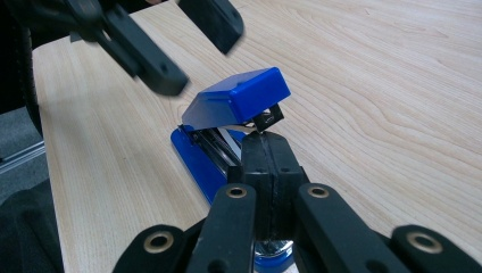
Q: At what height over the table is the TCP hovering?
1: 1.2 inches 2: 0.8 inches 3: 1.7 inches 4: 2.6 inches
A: 4: 2.6 inches
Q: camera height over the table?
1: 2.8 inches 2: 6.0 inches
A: 2: 6.0 inches
